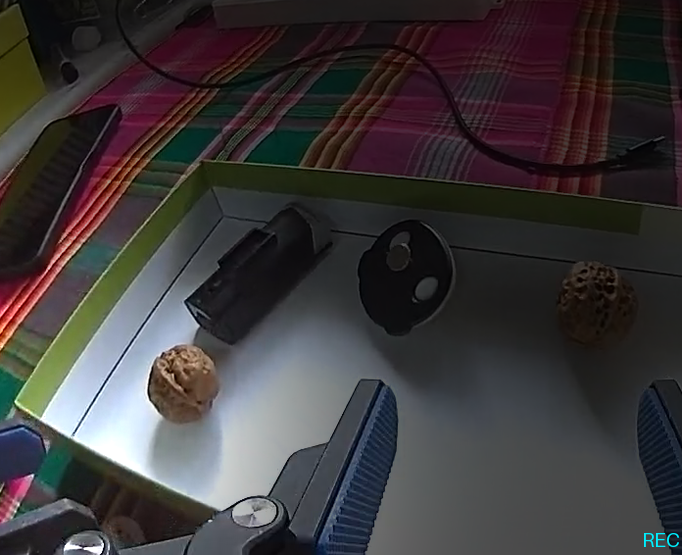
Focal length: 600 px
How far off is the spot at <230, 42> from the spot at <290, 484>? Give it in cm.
47.2 cm.
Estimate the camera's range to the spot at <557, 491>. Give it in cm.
17.0 cm.
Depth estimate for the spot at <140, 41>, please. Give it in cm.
56.7 cm.
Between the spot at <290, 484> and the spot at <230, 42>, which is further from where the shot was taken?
The spot at <230, 42>.
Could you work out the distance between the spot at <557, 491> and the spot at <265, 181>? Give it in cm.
18.2 cm.
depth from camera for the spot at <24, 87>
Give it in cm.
50.8 cm.
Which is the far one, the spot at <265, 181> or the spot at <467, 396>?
The spot at <265, 181>.
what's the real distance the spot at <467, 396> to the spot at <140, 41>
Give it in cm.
52.5 cm.
